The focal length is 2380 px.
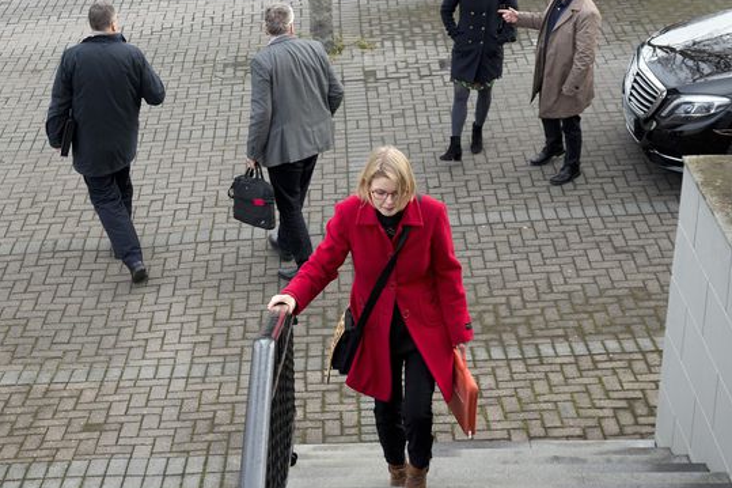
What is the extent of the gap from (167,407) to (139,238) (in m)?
3.99

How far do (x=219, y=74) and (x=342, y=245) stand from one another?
13.6m

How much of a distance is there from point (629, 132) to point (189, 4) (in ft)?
30.3

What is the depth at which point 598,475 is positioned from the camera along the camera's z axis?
10.1m

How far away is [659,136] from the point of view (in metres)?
16.7

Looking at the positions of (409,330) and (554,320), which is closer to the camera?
(409,330)

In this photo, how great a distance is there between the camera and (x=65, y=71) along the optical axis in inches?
566

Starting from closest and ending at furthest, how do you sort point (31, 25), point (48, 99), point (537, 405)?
point (537, 405) → point (48, 99) → point (31, 25)

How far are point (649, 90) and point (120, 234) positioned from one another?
4263 mm

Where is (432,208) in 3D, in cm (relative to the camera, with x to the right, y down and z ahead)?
(24, -13, 868)

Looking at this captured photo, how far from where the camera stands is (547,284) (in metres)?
14.9

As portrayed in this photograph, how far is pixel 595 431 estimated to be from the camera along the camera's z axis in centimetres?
1219

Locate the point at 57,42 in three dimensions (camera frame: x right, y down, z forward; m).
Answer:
(-3.16, -2.06, 24.39)

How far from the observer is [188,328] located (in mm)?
14296

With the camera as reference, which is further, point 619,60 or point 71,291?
point 619,60

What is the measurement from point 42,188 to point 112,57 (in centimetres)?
397

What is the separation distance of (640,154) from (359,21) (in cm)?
711

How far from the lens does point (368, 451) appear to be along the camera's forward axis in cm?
1153

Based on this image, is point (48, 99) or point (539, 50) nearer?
point (539, 50)

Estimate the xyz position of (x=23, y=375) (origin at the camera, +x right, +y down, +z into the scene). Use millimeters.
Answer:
(-1939, 746, 13494)

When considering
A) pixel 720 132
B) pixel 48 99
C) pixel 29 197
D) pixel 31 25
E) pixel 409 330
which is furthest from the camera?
pixel 31 25

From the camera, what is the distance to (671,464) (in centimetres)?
1062

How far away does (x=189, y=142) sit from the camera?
19609mm
